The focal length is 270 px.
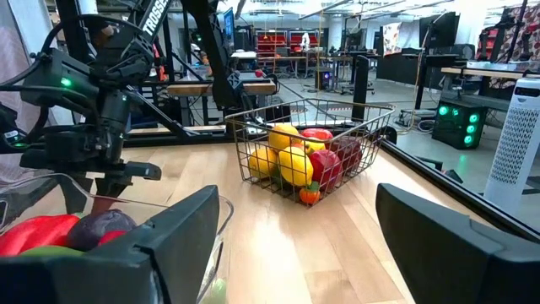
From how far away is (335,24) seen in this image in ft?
15.21

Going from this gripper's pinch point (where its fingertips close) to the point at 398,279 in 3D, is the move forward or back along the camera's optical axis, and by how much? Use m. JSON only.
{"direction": "forward", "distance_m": 0.189}

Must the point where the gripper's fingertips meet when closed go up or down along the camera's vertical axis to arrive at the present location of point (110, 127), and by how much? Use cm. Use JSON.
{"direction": "up", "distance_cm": 5.2}

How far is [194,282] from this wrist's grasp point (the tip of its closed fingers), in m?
0.05

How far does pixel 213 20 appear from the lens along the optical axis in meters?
0.59

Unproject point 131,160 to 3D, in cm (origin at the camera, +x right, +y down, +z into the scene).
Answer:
(-32.0, 2.0, 64.1)

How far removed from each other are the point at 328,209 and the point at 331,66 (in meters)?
4.66

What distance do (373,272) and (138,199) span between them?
14.73 inches

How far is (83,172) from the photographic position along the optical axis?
0.40 meters

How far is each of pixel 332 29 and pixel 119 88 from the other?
4.86 meters

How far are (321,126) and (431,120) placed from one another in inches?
141.75

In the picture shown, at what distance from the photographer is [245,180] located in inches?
20.81

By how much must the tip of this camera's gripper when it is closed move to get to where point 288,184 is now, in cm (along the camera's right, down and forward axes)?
(2.5, 4.1, 39.2)

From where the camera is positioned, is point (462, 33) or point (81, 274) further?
point (462, 33)

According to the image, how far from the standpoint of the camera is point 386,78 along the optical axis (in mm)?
4582

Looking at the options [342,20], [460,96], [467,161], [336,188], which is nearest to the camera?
[336,188]

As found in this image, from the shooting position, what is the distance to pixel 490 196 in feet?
5.57

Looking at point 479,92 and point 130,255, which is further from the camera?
point 479,92

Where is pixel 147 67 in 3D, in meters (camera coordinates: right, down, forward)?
(-0.189, -0.131, 0.428)

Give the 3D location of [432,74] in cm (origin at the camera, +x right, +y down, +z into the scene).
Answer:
(240.9, -112.6, 401.8)

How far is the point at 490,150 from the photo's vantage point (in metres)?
3.08

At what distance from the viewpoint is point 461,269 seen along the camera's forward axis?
0.07 meters

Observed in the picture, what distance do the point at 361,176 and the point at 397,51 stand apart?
14.287 feet

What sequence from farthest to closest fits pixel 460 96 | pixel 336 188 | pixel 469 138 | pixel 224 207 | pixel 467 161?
pixel 460 96
pixel 469 138
pixel 467 161
pixel 336 188
pixel 224 207

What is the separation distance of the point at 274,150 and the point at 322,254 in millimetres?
214

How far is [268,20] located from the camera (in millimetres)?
4511

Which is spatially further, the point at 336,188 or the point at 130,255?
the point at 336,188
